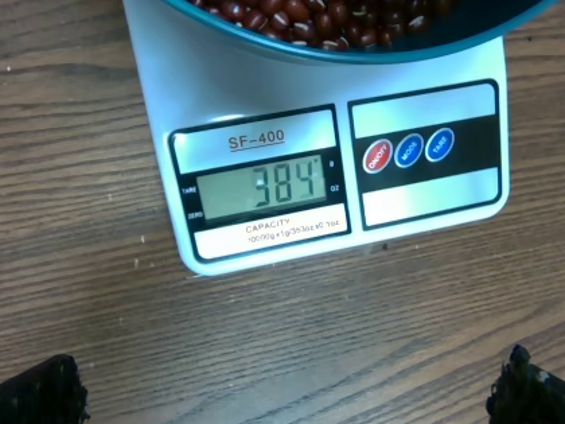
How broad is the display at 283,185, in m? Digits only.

0.018

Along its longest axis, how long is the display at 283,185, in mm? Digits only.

51

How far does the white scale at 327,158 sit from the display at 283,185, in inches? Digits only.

0.9

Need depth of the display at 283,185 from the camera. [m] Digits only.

0.184

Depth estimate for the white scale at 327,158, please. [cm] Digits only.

18.4

